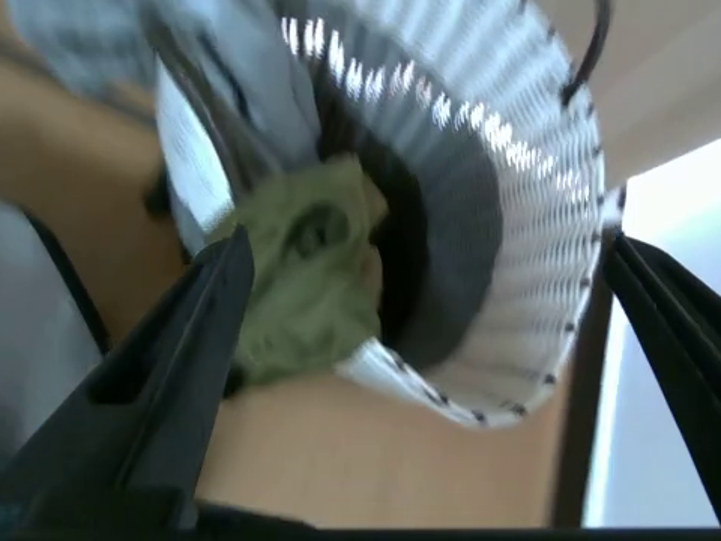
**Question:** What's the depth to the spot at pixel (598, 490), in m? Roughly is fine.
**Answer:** 0.77

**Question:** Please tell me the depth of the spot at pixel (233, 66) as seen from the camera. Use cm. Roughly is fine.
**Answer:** 31

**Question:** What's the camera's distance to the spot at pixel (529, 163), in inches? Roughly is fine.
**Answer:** 19

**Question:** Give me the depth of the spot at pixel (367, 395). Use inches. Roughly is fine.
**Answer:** 29

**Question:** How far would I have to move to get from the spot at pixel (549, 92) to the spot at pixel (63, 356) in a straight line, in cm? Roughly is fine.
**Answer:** 49

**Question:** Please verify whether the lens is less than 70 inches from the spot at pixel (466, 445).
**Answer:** yes

